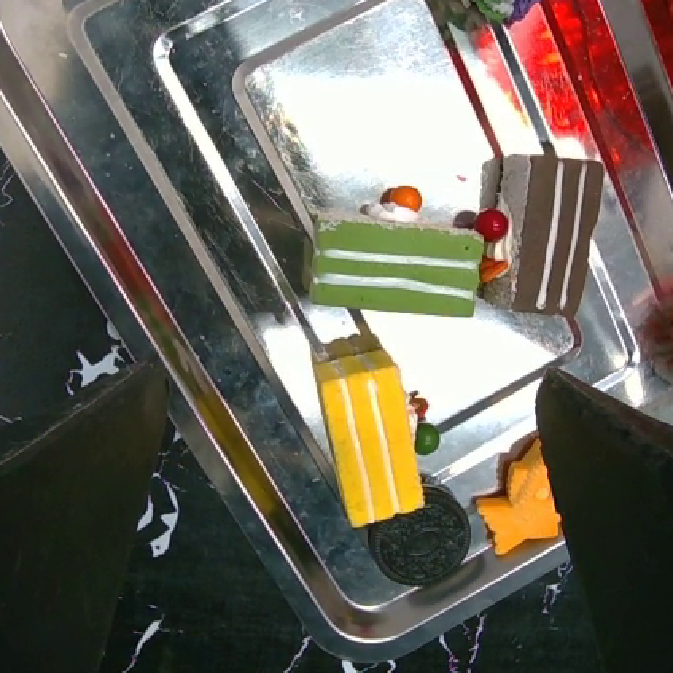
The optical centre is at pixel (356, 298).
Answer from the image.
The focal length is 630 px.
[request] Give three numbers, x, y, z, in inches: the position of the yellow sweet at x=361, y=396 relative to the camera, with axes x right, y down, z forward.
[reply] (0.1, 1.5, 9.6)
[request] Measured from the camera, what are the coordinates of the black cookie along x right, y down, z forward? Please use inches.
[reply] (1.1, 4.4, 11.1)
